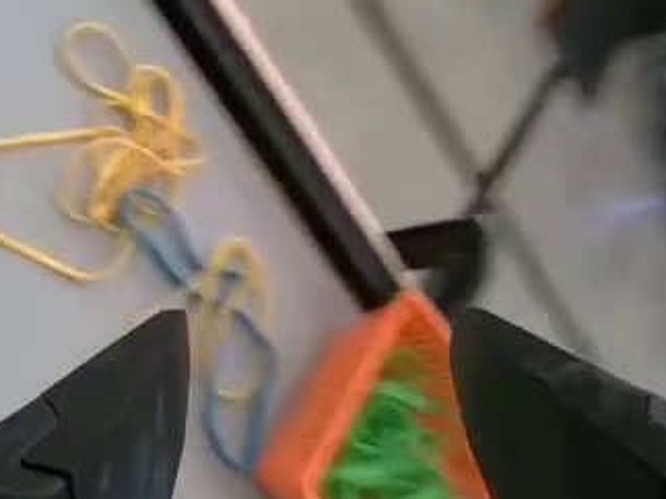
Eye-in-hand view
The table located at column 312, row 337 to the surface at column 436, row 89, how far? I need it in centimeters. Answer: 177.2
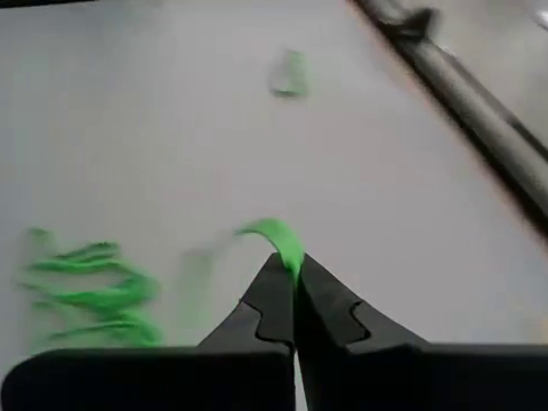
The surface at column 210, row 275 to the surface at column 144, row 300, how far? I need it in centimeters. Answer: 5.1
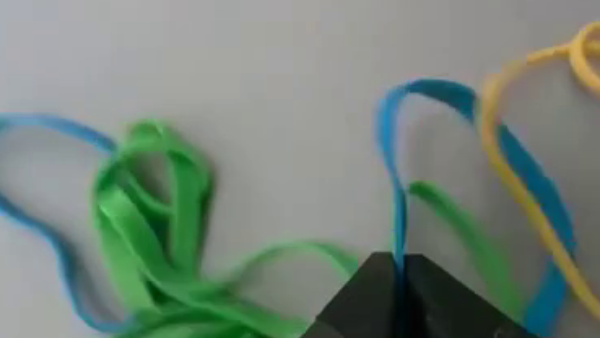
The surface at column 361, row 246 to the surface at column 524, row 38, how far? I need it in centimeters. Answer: 6.9
